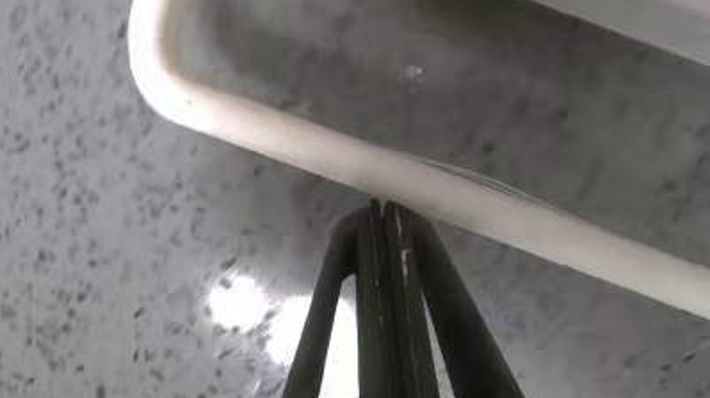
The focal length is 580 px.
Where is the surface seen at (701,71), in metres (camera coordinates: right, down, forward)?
(0.090, -0.033, 0.156)

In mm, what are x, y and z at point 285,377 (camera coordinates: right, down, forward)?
(-21, 54, 171)

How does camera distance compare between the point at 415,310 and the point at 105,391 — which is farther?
the point at 105,391

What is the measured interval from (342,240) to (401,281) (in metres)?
0.02

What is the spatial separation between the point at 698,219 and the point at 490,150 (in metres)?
0.06

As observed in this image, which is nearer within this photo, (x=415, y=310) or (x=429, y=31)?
(x=415, y=310)

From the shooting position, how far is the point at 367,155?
12.2 centimetres

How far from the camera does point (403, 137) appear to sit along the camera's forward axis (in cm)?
16.0

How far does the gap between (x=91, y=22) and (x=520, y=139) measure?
0.12 meters

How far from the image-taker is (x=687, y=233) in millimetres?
161

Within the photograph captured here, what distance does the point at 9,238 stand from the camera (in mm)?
168

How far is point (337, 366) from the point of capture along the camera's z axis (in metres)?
0.17

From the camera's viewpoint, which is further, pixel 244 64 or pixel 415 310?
pixel 244 64

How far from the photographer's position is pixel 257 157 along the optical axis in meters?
0.16

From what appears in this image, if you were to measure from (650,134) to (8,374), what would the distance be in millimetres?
202

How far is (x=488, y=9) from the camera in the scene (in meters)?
0.15

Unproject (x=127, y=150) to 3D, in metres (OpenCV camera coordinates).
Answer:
(-0.065, -0.014, 0.163)

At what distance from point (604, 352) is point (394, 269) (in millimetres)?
99

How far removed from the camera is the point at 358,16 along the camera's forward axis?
0.514ft

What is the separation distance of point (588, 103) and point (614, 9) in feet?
0.08

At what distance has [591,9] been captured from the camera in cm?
15.0
